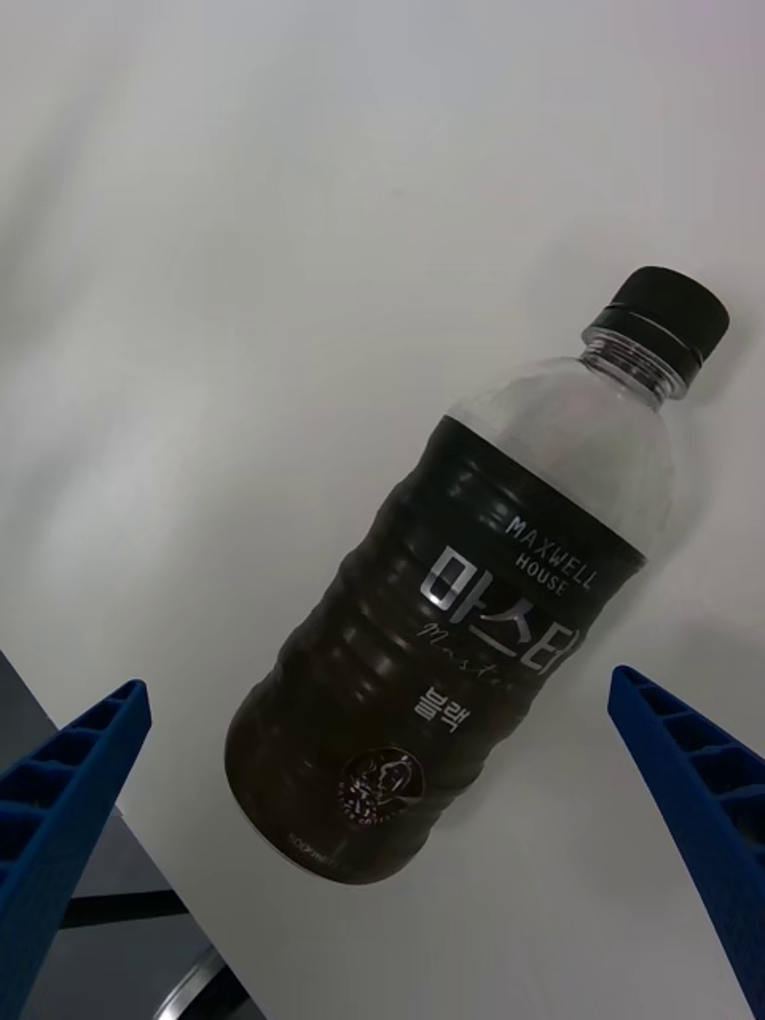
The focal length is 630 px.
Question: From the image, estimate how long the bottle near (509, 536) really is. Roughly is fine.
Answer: About 7in

